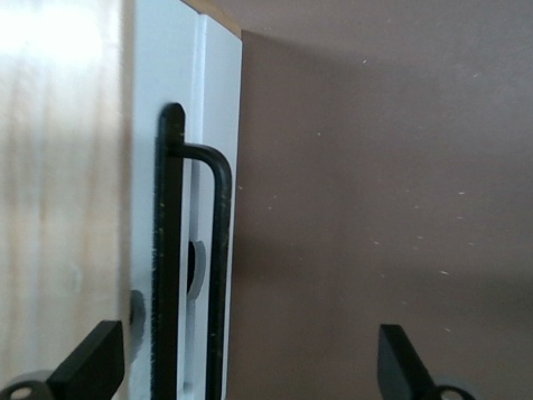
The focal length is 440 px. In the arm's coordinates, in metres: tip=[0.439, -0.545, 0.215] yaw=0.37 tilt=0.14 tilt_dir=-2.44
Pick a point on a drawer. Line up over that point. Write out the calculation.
Drawer: pixel (197, 235)
Spot straight below the gripper: (300, 221)
Error right in the image ≈ -0.047 m
Error up in the image ≈ 0.023 m (measured in the arm's xy plane; from this camera angle, the point appears below the landing spot)
Image right, in the arm's axes = (cos(yaw), sin(yaw)) = (cos(0.37), sin(0.37)) = (0.932, 0.362)
Image up, in the arm's axes = (-sin(yaw), cos(yaw)) = (-0.362, 0.932)
Move = error right · image right + error up · image up = -0.047 · (0.932, 0.362) + 0.023 · (-0.362, 0.932) = (-0.052, 0.004) m
Target = tip + move = (0.439, -0.545) + (-0.052, 0.004) = (0.387, -0.541) m
Length of the move = √((-0.052)² + 0.004²) = 0.052 m
Already lined up (within 0.02 m)? 0.052 ≥ 0.02, so no
